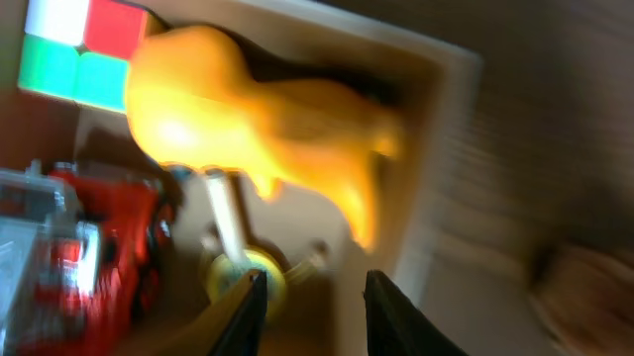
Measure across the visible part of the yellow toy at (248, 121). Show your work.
Actual size ≈ 11.9 cm
Opposite edges: (129, 72), (372, 172)
Size in pixels = √((372 - 129)² + (172 - 72)²) = 263 px
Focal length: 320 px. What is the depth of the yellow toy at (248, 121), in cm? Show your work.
Distance = focal length · actual size / size in pixels = 320 · 11.9 / 263 = 14.5 cm
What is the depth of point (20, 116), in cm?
15.4
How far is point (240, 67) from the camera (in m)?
0.15
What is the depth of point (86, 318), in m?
0.16
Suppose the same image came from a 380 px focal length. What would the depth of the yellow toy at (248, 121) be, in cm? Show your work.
Distance = focal length · actual size / size in pixels = 380 · 11.9 / 263 = 17.2 cm
